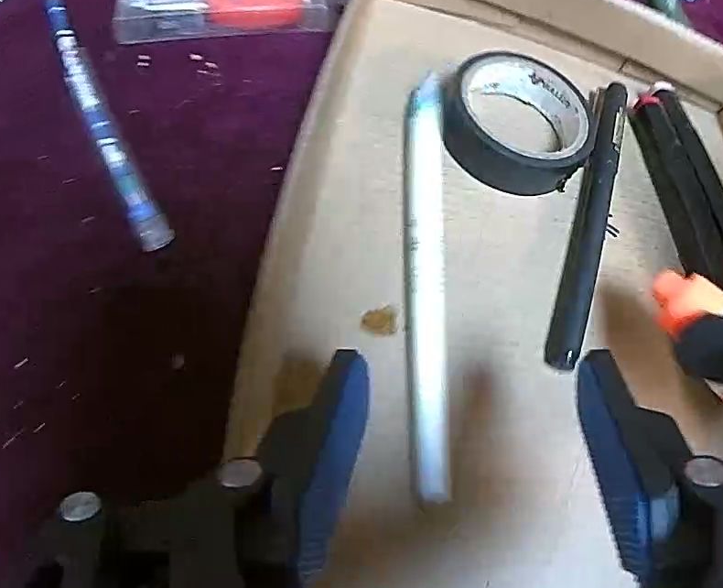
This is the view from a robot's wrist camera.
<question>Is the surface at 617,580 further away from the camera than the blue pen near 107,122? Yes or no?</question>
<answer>no</answer>
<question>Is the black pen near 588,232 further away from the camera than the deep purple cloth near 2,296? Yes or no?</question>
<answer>yes</answer>
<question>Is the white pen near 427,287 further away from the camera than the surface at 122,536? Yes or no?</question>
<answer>yes</answer>
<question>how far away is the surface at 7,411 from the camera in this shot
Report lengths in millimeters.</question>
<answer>about 138 millimeters</answer>
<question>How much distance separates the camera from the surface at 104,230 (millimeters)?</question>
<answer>about 165 millimeters</answer>
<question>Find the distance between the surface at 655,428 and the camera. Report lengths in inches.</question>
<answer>about 3.4 inches</answer>
